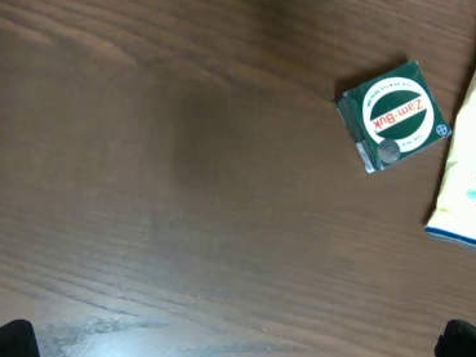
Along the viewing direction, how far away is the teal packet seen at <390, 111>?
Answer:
~30.4 cm.
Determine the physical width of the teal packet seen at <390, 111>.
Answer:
~6.6 cm.
